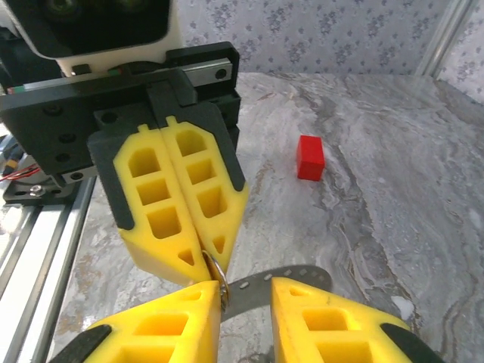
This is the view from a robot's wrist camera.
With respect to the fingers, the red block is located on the right.
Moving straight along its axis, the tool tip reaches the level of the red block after 270mm.
